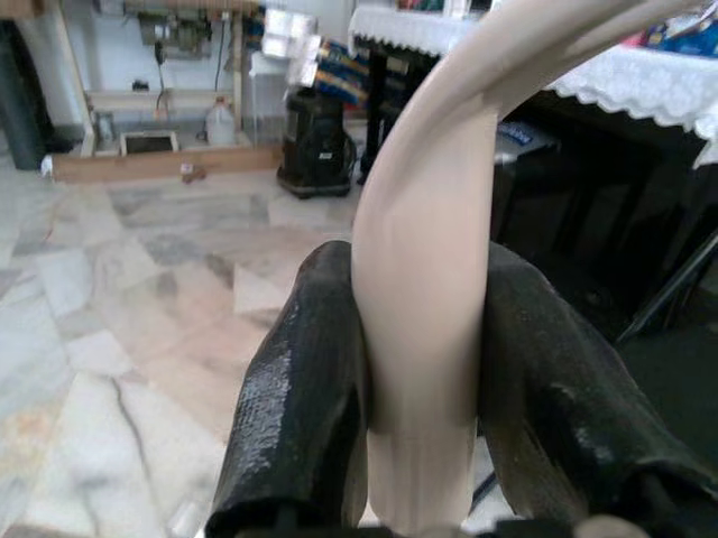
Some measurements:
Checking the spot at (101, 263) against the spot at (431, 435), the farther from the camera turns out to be the spot at (101, 263).
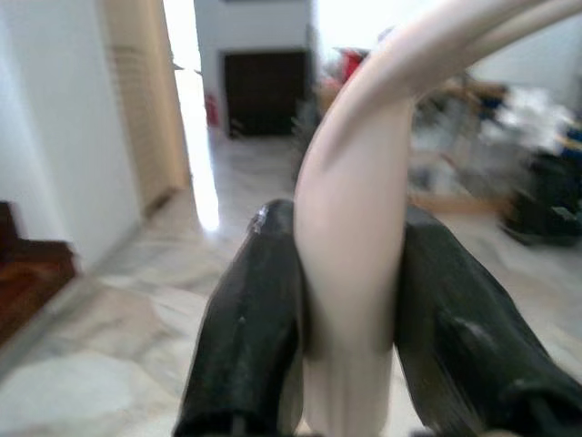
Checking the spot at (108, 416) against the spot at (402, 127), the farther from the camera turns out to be the spot at (108, 416).
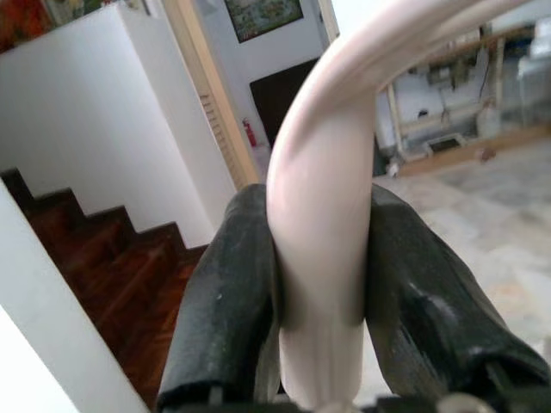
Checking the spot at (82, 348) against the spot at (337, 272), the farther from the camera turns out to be the spot at (82, 348).
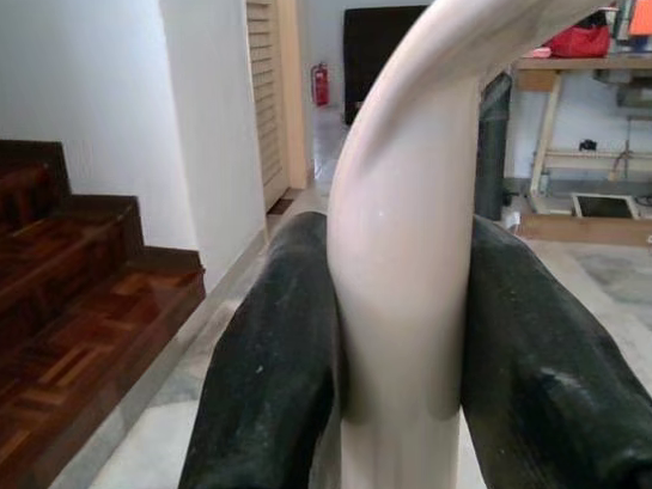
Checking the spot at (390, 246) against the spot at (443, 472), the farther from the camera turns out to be the spot at (443, 472).
